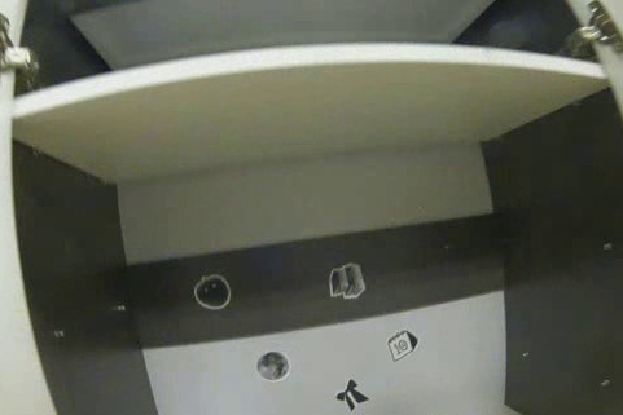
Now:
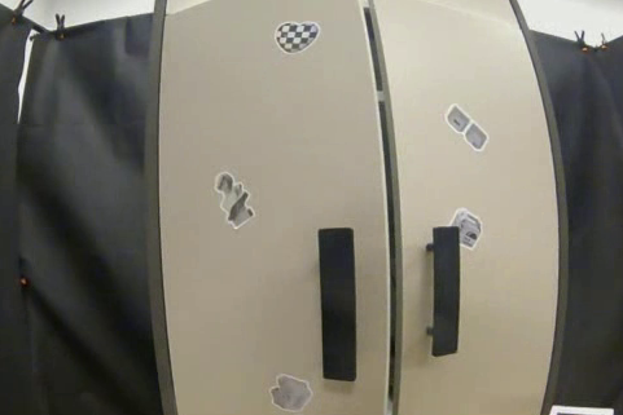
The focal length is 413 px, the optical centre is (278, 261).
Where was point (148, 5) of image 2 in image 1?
hidden
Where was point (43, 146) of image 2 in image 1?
out of view
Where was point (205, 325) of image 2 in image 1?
out of view
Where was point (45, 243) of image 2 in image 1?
out of view
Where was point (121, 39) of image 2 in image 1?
hidden
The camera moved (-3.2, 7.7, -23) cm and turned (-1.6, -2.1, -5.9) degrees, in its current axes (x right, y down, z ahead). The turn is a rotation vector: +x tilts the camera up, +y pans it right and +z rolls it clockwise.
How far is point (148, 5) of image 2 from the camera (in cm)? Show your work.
Match in image 1: hidden, so can't triangulate
Depth by eye ≈ 90.5 cm
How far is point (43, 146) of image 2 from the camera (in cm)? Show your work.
Match in image 1: out of view, so can't triangulate
Depth by eye ≈ 88.7 cm
